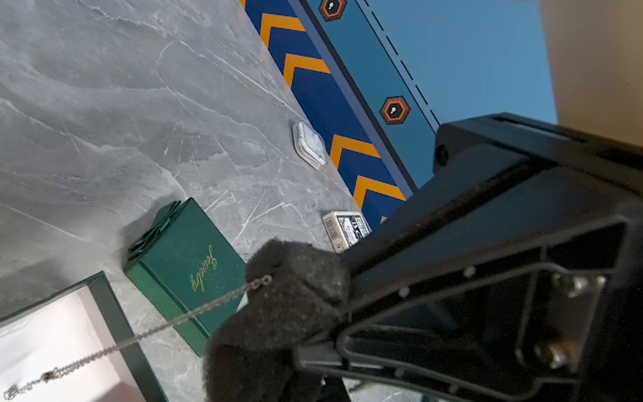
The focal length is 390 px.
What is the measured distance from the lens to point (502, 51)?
0.660 meters

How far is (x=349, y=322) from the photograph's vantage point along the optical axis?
0.337ft

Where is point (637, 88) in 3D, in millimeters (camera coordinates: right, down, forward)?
(72, -25, 114)

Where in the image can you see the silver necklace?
[107,350]

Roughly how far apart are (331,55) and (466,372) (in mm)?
664

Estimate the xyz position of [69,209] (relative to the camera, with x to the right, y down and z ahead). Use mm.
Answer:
(-170, 5, 234)

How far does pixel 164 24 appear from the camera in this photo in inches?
17.03

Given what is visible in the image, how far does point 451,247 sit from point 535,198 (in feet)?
0.078

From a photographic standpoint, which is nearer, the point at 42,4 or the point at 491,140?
the point at 491,140

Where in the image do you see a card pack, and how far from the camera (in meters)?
(345, 228), 0.551 meters

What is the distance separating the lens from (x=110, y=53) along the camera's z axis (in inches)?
13.20

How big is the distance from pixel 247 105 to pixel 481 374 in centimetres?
45.1

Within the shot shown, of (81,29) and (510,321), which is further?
(81,29)

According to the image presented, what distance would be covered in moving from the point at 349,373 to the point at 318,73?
2.219 feet

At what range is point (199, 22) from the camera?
0.510 metres

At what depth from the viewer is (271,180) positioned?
0.480 metres

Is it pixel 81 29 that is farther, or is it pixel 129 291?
pixel 81 29

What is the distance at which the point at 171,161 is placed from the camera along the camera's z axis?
34.1 centimetres

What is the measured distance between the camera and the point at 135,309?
0.811 feet
